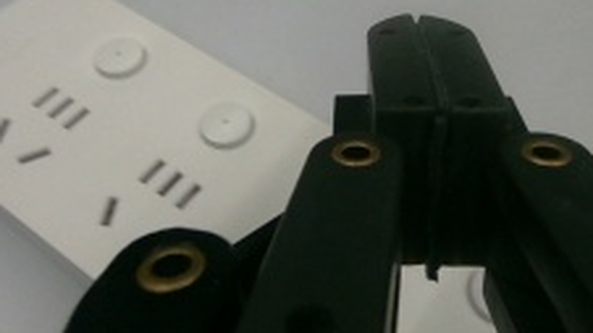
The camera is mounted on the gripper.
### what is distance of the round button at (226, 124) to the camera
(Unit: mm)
159 millimeters.

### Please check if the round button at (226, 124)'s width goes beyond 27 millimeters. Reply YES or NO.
NO

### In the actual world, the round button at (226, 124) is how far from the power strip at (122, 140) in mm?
Somewhere around 29 millimeters.

